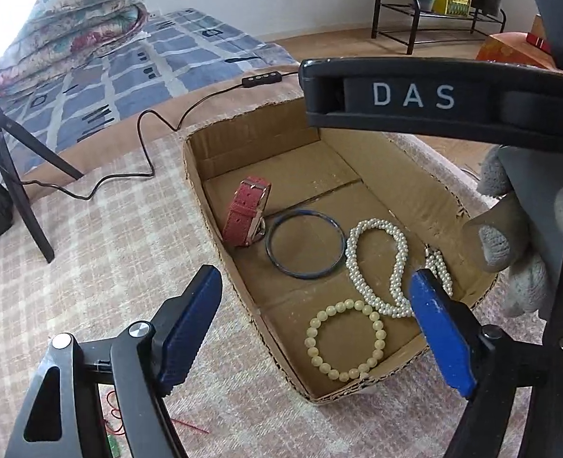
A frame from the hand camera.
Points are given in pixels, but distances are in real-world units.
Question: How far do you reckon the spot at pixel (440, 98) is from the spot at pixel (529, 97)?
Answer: Best guess: 0.9 in.

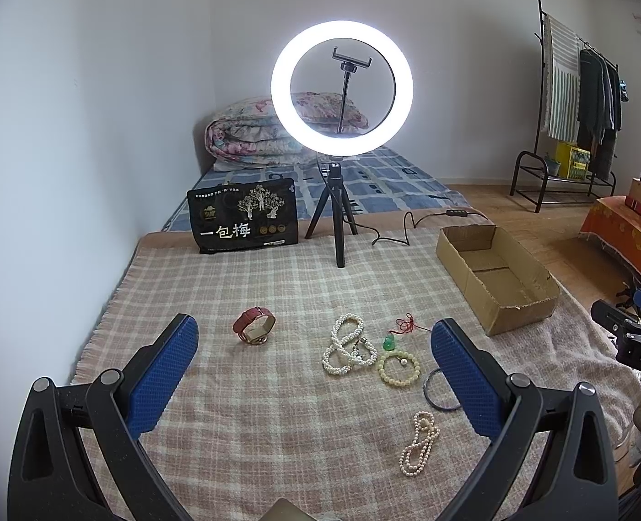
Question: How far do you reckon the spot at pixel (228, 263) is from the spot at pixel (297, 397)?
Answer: Best guess: 13.4 in.

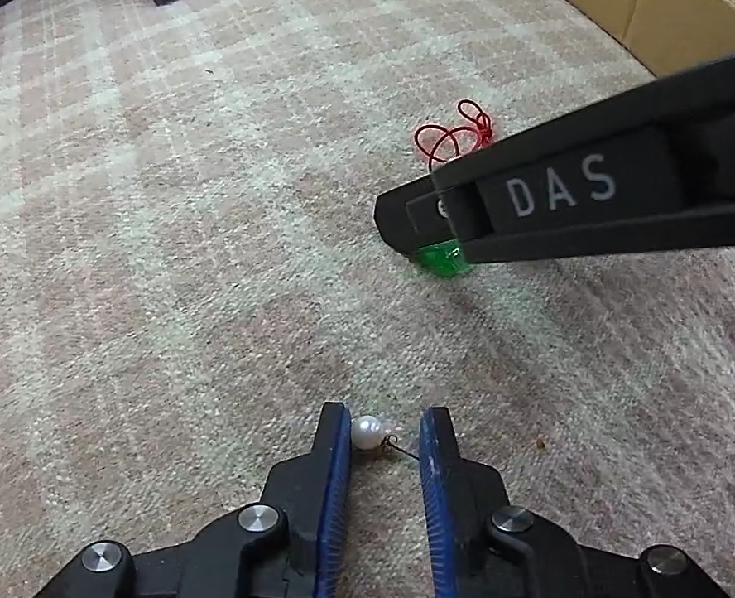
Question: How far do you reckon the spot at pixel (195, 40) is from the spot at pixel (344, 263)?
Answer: Best guess: 5.6 in.

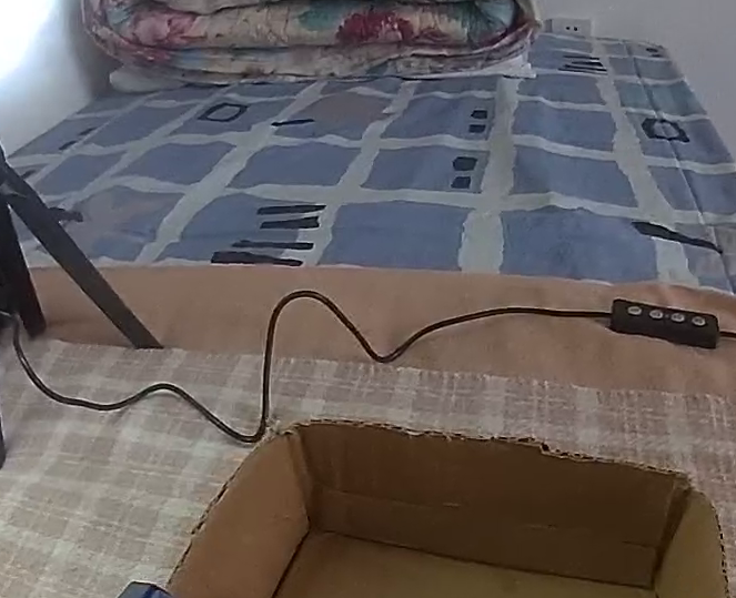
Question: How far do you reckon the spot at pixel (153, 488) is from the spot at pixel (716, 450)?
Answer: Best guess: 11.3 in.

